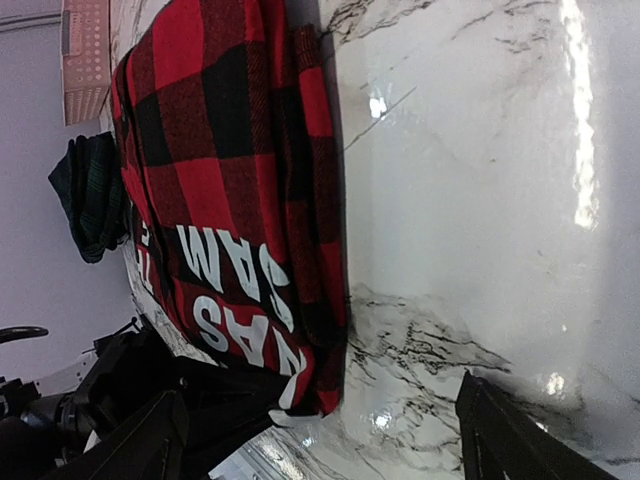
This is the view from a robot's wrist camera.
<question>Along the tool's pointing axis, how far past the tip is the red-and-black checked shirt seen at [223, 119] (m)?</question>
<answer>0.072 m</answer>
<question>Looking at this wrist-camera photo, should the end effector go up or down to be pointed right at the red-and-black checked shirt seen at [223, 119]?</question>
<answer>up</answer>
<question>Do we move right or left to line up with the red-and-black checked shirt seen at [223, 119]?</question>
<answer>left</answer>
